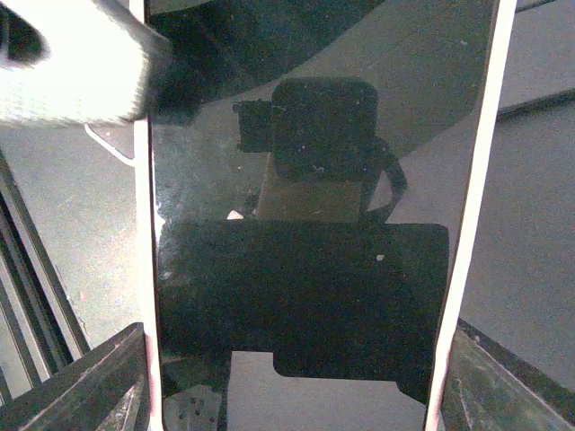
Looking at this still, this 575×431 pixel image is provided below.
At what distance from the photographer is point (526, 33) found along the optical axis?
0.25 metres

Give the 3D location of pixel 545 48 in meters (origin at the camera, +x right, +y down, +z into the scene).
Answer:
(0.183, -0.117, 0.243)

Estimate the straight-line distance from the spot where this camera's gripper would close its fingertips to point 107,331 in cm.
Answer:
24.6

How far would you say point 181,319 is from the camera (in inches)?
3.39

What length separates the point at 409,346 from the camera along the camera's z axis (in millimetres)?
88

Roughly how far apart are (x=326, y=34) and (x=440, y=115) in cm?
3.0

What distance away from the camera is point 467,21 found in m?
0.07

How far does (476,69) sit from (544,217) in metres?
0.21

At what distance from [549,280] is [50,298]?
38.3 centimetres

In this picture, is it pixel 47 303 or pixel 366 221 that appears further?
pixel 47 303

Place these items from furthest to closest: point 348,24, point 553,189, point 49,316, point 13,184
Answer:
point 13,184 > point 49,316 > point 553,189 > point 348,24

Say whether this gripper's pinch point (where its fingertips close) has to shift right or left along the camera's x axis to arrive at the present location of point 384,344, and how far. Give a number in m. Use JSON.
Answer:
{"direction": "right", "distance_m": 0.023}

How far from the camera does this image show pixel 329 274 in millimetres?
86

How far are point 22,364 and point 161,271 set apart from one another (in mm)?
306

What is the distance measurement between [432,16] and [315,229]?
5.1cm

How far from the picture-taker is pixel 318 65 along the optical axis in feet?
0.24

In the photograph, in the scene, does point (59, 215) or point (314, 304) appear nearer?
point (314, 304)

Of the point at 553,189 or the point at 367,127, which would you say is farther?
the point at 553,189

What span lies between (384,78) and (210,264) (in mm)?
57

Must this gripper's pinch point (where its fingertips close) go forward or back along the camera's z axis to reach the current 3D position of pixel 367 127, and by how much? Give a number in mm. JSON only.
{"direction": "back", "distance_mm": 18}

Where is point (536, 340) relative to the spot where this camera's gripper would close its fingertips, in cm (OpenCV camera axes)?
(15.8, 4.6, 12.5)

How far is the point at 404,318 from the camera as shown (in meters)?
0.09

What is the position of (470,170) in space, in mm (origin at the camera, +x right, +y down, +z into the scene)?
(42, -11, 79)

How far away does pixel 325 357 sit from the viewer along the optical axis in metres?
0.09

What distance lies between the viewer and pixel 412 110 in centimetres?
7.6

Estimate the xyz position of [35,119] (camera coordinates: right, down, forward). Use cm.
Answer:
(-4.3, -1.7, 6.1)

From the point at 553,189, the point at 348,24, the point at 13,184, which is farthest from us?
the point at 13,184
